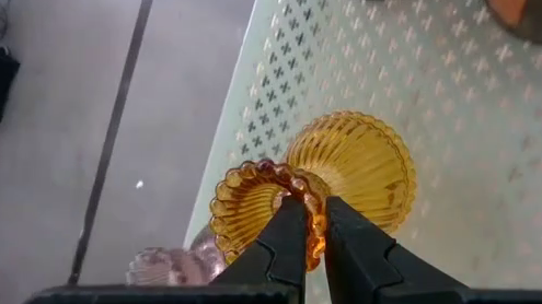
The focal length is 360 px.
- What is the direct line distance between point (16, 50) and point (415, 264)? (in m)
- roughly 3.13 meters
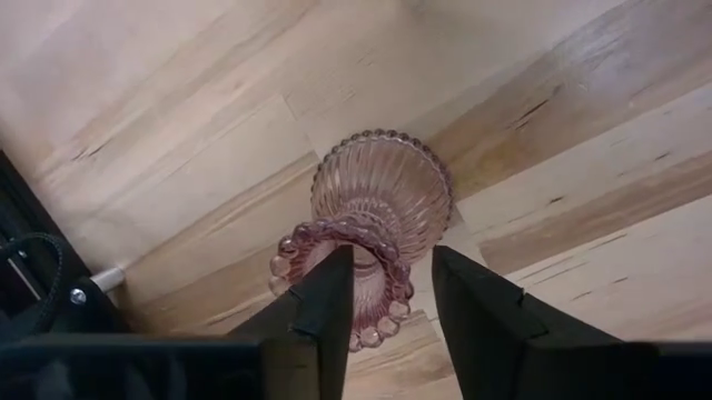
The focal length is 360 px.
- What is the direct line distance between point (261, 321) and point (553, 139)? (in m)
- roughly 0.14 meters
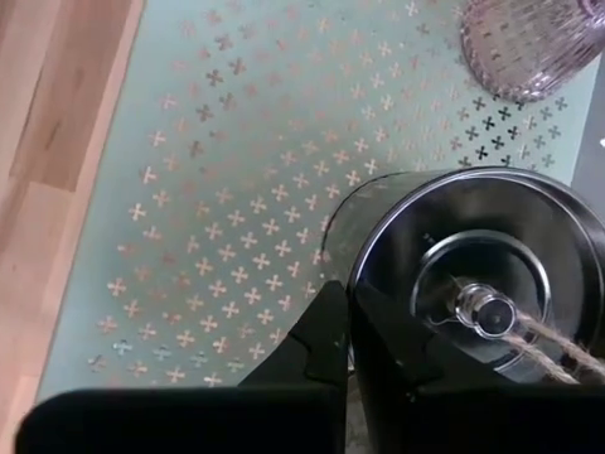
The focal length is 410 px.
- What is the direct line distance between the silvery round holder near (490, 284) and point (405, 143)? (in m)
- roughly 0.10 meters
